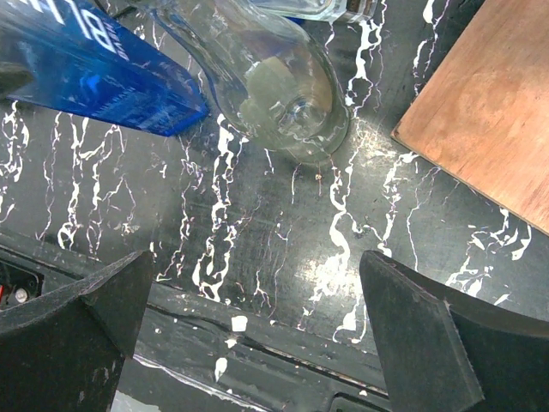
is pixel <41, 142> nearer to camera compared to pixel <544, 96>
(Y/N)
N
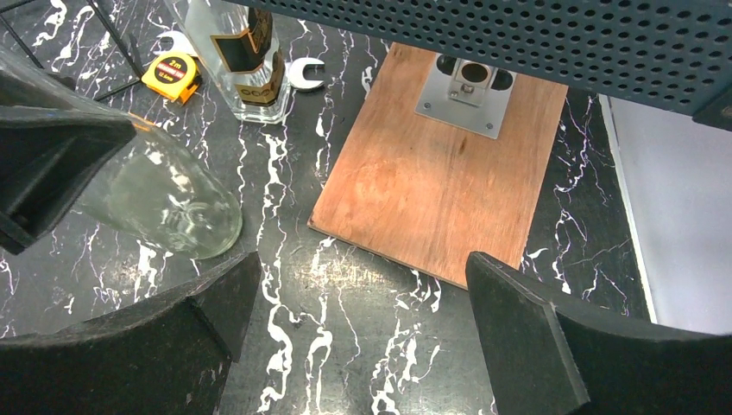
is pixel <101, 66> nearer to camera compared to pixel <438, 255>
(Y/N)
N
